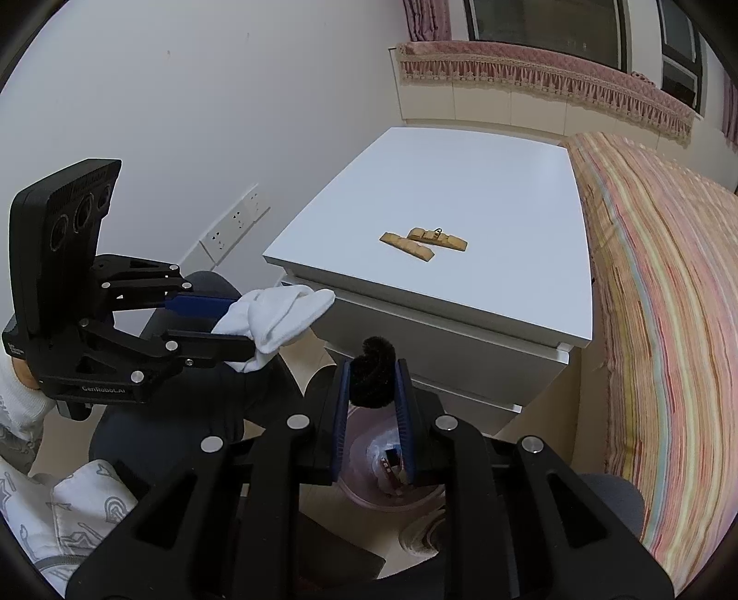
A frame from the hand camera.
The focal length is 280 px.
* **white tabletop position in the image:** (461,184)
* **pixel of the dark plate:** not in this picture
